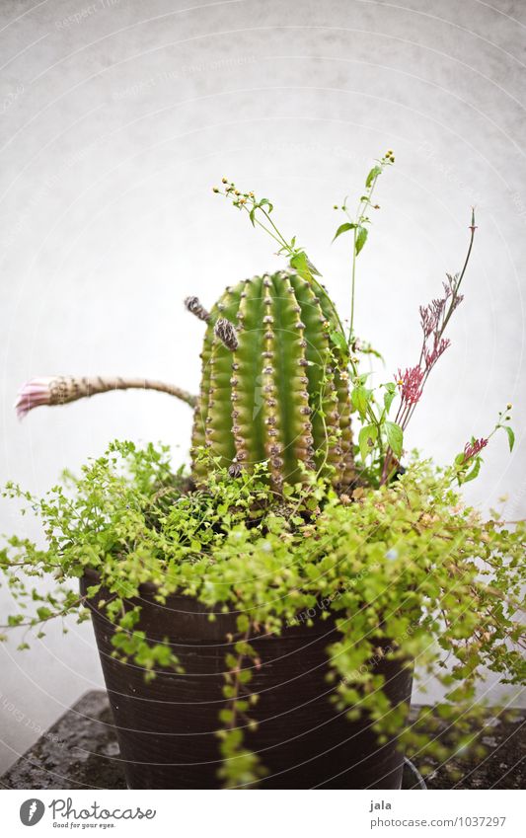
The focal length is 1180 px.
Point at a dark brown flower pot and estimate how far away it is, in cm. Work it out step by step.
Location: (279, 711)
Edge pixels: (105, 669), (401, 755)
Size in pixels = √((401 - 105)² + (755 - 669)²) = 308 px
Real size ≈ 22.0 cm
Depth = focal length × real size / size in pixels = 1180 × 22.0 / 308 = 84.3 cm
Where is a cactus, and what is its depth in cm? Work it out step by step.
Location: (256, 385)
Edge pixels: (28, 382), (347, 388)
Size in pixels = √((347 - 28)² + (388 - 382)²) = 319 px
Real size ≈ 25.6 cm
Depth = focal length × real size / size in pixels = 1180 × 25.6 / 319 = 94.7 cm
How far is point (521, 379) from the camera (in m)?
1.108
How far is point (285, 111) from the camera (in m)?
1.125
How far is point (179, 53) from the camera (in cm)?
108.8
